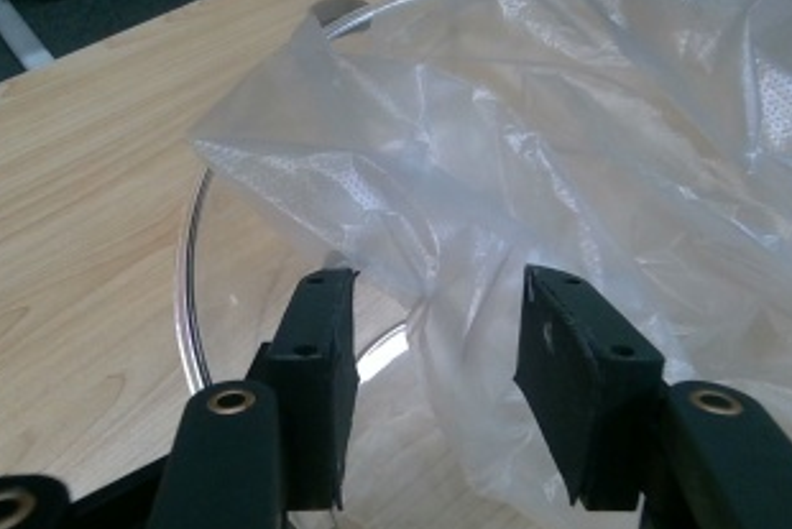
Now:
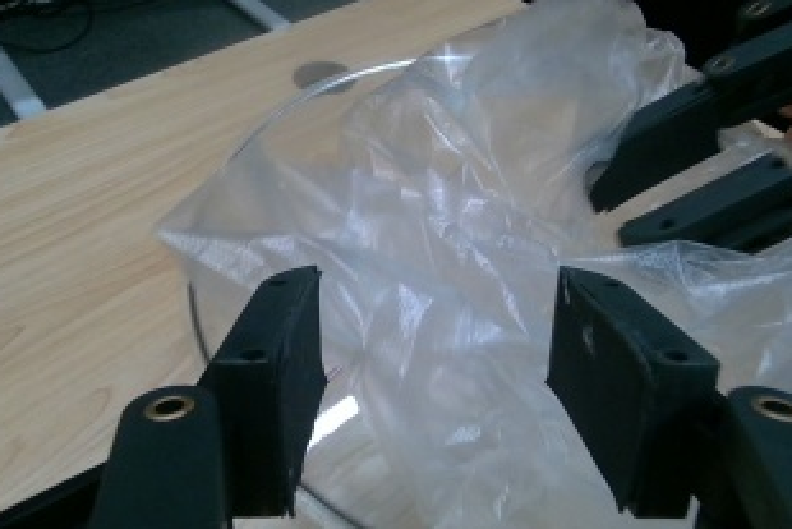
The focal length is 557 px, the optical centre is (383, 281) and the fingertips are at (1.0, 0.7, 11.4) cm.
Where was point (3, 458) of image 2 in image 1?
[15, 452]
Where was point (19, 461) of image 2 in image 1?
[31, 454]
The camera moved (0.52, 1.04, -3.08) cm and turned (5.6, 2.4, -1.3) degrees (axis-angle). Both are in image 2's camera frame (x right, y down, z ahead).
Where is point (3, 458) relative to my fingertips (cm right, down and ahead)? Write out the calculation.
Match in image 1: (15, 452)
Lens distortion: small
Corrected for the turn = (15, 452) rotated by (-5.6, -2.4, 1.3) degrees = (-38, 510)
Shift in y = 510 - 458 = 52 px
Pixels from centre = 510 - 281 = 229 px
Depth = (focal length × move down - pixels from centre × move ahead) / shift = (557 × 1.04 - 229 × (-3.08)) / 52 = (579.28 - (-705.32)) / 52 = 1284.6 / 52 = 24.7 cm
Right of the camera ≈ -17.1 cm
Down from the camera ≈ 7.9 cm
From the fingertips = (right, down, depth) - fingertips = (-17.1, 7.9, 24.7) - (1.0, 0.7, 11.4) = (-18.1, 7.2, 13.3) cm
Between the fingers? no
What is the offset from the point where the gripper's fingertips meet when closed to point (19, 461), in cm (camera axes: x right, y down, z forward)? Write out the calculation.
Match in image 1: (31, 454)
Lens distortion: small
Corrected for the turn = (31, 454) rotated by (-5.6, -2.4, 1.3) degrees = (-21, 513)
Shift in y = 513 - 461 = 52 px
Pixels from centre = 513 - 281 = 232 px
Depth = (focal length × move down - pixels from centre × move ahead) / shift = (557 × 1.04 - 232 × (-3.08)) / 52 = (579.28 - (-714.56)) / 52 = 1293.84 / 52 = 24.9 cm
Right of the camera ≈ -16.5 cm
Down from the camera ≈ 8.1 cm
From the fingertips = (right, down, depth) - fingertips = (-16.5, 8.1, 24.9) - (1.0, 0.7, 11.4) = (-17.5, 7.4, 13.5) cm
Between the fingers? no
